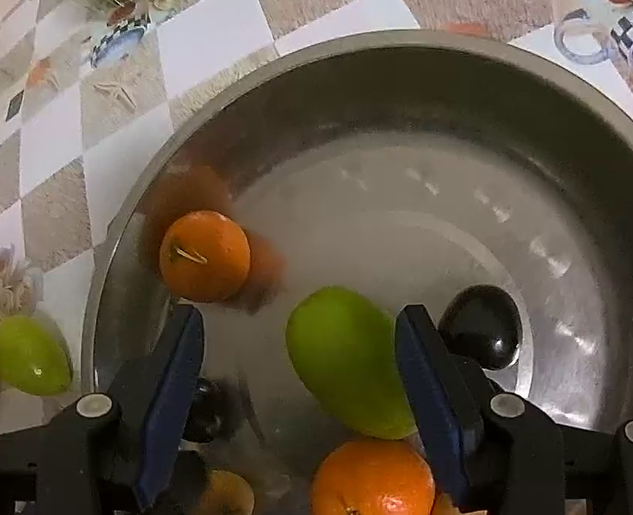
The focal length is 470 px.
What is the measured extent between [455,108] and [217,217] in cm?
10.2

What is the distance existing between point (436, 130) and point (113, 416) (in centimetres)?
15.2

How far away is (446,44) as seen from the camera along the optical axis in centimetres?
15.1

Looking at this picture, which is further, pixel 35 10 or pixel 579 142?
pixel 35 10

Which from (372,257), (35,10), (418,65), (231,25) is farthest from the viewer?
(35,10)

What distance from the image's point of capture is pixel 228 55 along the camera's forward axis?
0.229 meters

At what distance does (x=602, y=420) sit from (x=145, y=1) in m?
0.342

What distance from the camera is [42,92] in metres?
0.292

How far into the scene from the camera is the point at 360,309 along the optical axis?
15.1cm

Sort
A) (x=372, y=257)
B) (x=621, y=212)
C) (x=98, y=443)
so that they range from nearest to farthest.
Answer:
(x=98, y=443) → (x=621, y=212) → (x=372, y=257)

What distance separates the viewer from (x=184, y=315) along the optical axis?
0.369 feet

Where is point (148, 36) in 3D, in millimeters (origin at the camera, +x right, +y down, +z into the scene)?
(-105, -136, 258)

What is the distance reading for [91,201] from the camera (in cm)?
24.5

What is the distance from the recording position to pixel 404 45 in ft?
0.516

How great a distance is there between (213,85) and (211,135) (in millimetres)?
57

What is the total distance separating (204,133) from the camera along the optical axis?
7.34 inches

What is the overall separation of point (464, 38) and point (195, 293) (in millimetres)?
140

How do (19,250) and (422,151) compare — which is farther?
(19,250)

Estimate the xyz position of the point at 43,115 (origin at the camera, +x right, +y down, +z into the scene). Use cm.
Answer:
(-19.4, -9.6, 28.4)

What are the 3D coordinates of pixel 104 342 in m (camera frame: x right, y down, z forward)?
(-0.090, 0.039, 0.187)

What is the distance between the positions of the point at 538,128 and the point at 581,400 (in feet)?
0.320

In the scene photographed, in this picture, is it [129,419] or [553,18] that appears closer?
[129,419]

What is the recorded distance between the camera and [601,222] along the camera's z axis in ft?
0.473
